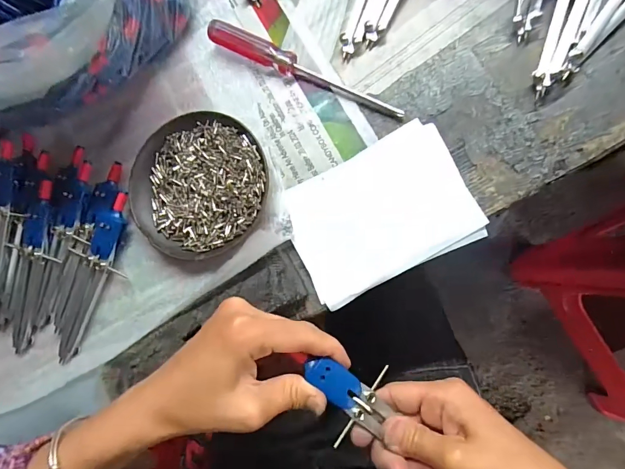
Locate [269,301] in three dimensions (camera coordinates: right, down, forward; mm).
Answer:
(-32, 49, 284)

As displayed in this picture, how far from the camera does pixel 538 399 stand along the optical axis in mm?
793

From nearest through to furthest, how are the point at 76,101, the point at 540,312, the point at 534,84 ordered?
the point at 534,84
the point at 76,101
the point at 540,312

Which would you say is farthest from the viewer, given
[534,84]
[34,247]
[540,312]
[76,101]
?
[540,312]

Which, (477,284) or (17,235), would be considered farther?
(477,284)

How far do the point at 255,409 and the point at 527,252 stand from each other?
0.761 metres

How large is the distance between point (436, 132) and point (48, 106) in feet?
0.962

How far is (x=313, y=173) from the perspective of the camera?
0.306 meters

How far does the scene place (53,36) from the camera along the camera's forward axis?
238 millimetres

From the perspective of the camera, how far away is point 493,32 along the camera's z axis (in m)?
0.284

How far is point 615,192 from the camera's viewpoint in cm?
66.4

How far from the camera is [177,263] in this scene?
312 mm

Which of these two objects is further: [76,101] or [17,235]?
[17,235]

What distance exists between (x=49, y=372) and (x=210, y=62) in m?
0.304

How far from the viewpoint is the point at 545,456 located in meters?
0.218

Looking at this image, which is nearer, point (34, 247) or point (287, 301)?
point (287, 301)

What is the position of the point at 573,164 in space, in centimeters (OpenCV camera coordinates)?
(17.8, -4.8, 26.1)

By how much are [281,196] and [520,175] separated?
17.5cm

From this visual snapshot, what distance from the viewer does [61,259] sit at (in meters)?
0.335

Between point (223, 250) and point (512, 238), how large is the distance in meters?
0.722

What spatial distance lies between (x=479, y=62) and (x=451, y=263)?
2.254 feet

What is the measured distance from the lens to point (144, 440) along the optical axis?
0.715ft

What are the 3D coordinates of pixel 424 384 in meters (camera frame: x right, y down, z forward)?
(0.073, 0.098, 0.250)
